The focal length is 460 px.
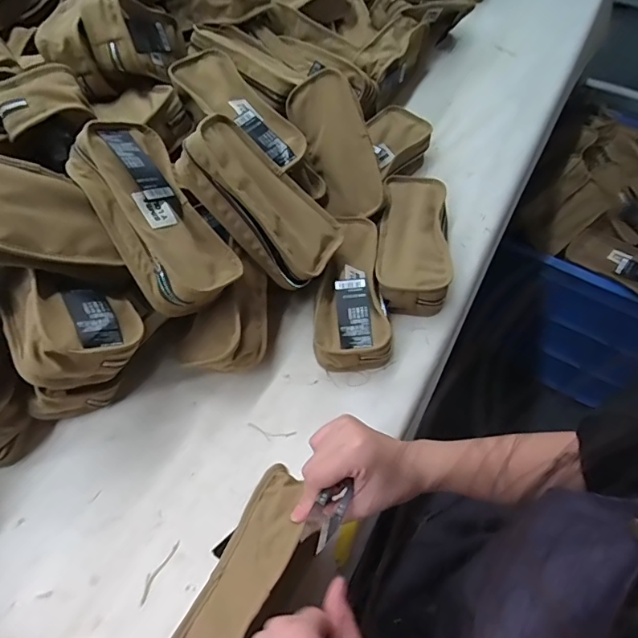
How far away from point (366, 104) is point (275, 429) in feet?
1.718

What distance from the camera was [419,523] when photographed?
1.853ft

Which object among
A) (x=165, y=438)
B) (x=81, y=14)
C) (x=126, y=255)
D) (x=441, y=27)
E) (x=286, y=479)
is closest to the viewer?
(x=286, y=479)

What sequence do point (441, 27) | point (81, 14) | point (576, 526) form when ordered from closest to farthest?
point (576, 526) < point (81, 14) < point (441, 27)

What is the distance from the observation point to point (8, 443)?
449 millimetres

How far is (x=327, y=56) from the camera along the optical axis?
2.209ft

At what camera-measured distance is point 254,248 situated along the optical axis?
49.4cm

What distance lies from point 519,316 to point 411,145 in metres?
0.648

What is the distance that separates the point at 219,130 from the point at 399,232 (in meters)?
0.236

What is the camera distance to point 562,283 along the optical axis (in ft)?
3.225

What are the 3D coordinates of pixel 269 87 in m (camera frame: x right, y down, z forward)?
(-0.064, -0.301, 0.599)

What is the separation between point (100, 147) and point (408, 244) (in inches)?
13.40

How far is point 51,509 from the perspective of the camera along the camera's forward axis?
1.457 ft

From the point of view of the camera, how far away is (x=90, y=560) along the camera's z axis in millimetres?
422

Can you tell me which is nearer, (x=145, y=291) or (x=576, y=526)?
(x=576, y=526)

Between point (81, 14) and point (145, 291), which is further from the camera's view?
point (81, 14)

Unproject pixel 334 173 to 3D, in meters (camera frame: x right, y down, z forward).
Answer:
(0.020, -0.189, 0.595)

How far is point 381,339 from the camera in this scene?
48.8 cm

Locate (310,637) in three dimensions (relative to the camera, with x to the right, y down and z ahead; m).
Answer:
(-0.005, 0.173, 0.250)

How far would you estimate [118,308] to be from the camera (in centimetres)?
42.4

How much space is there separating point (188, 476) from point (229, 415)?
0.234ft

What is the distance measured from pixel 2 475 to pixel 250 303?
30.0 cm

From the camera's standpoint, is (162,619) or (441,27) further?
(441,27)
